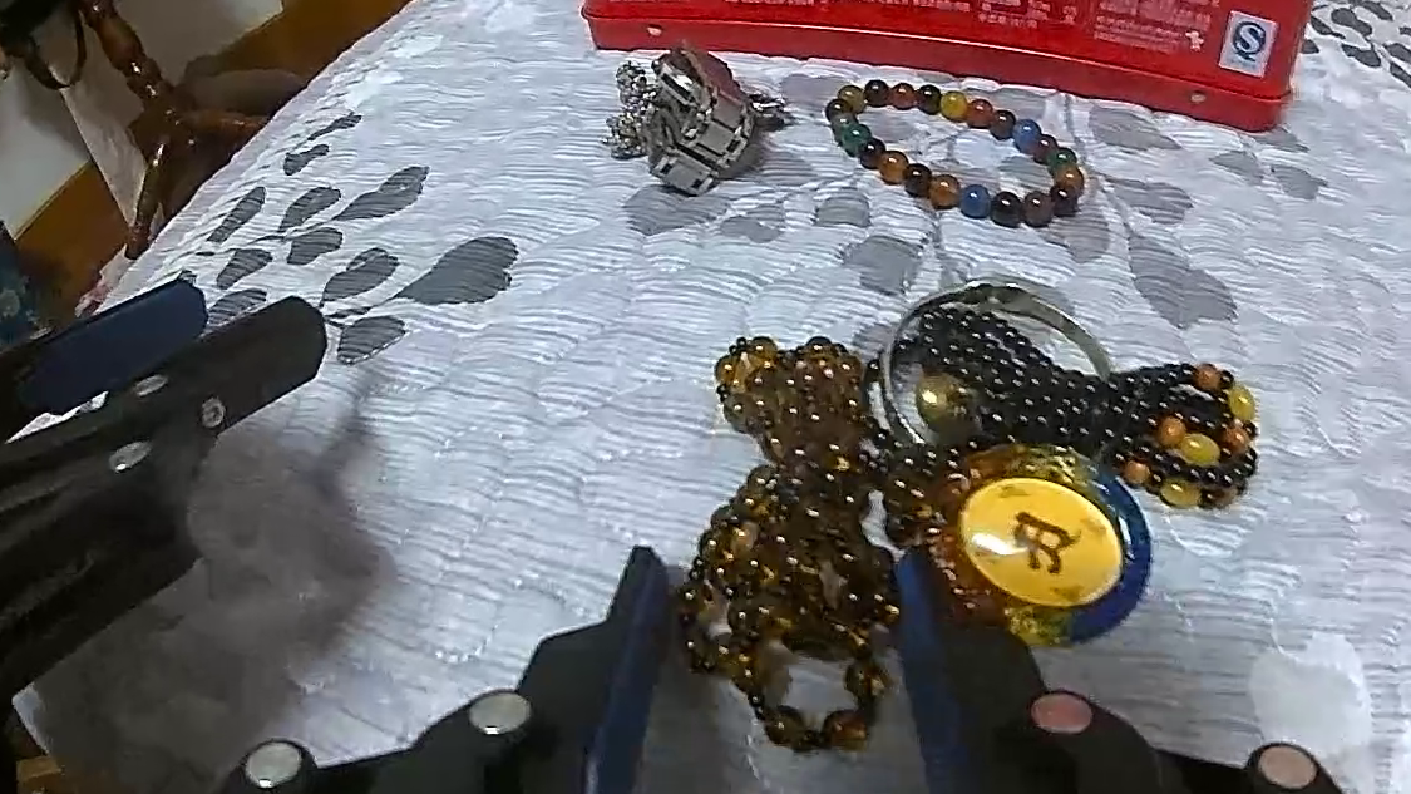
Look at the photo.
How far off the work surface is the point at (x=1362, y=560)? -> 0.0 inches
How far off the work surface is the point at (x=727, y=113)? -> 0.7 inches
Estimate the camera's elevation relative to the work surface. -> 4.7 inches
